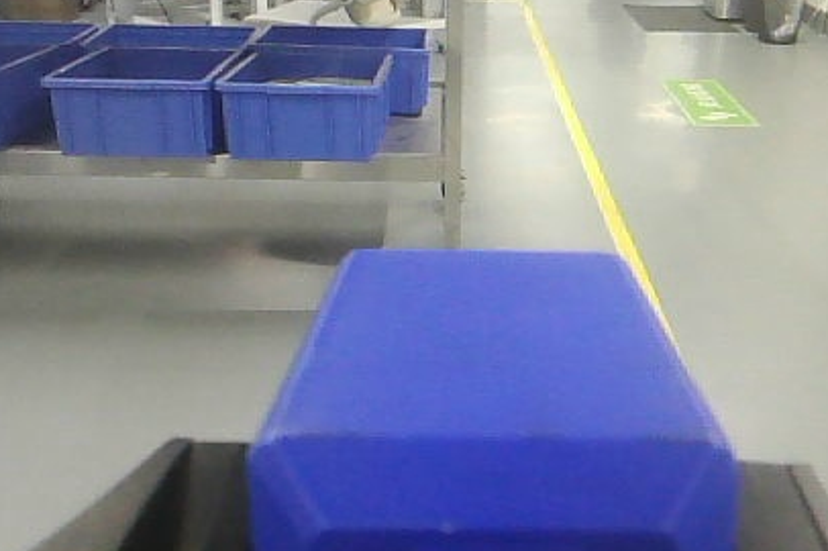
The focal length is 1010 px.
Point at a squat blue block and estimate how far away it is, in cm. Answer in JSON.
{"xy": [486, 390], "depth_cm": 9.3}
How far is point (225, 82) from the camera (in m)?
2.243
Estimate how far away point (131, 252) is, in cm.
266.4
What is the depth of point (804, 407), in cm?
205.8
